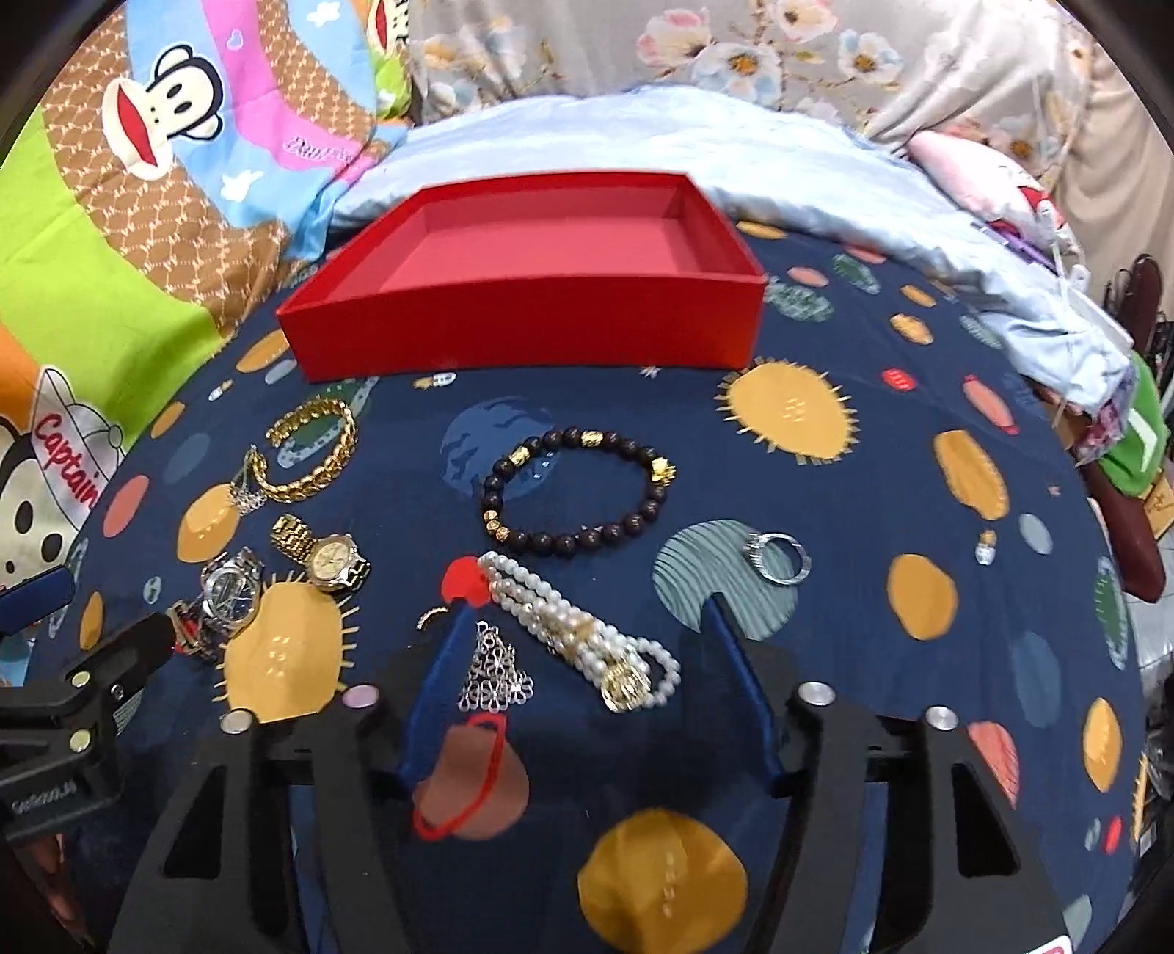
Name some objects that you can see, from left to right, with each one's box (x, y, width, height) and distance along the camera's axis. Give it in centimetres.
- silver wristwatch: [200, 547, 63, 91]; 13.3 cm
- gold bracelet: [245, 398, 112, 105]; 17.0 cm
- gold wristwatch: [271, 514, 100, 79]; 14.6 cm
- red box: [277, 172, 488, 210]; 28.3 cm
- light blue blanket: [332, 86, 797, 324]; 44.1 cm
- red cord: [412, 713, 94, 129]; 9.6 cm
- pearl bracelet: [478, 551, 203, 162]; 12.2 cm
- silver ring: [743, 533, 69, 53]; 15.2 cm

